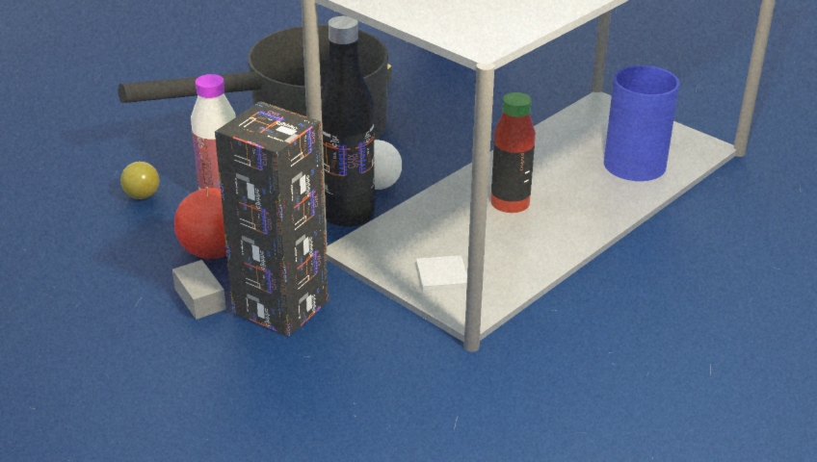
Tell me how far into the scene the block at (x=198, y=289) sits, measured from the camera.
1.17 m.
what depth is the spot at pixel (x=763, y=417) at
1.06 m.
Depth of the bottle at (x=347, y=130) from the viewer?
1.23 m.
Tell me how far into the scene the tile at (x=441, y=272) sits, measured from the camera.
1.21 m.
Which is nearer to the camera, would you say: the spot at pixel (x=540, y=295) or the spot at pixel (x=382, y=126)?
The spot at pixel (x=540, y=295).
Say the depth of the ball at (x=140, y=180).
1.32 m.
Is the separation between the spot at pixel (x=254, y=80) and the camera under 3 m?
Yes.
